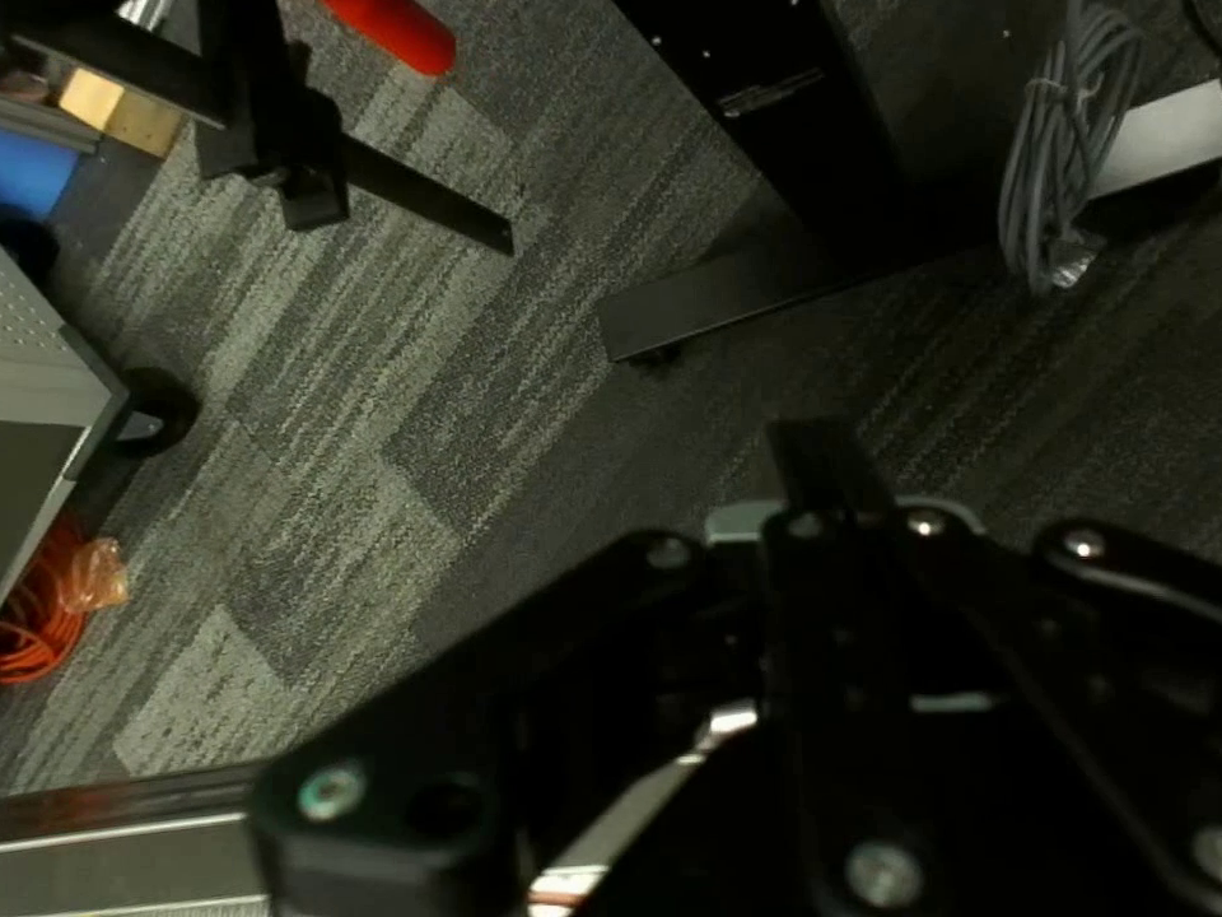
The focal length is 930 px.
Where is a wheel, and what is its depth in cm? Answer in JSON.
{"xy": [162, 414], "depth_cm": 129.8}
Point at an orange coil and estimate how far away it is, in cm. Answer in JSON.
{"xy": [31, 638], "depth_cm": 137.9}
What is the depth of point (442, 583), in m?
1.176
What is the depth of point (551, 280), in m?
1.151
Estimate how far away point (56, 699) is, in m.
1.402
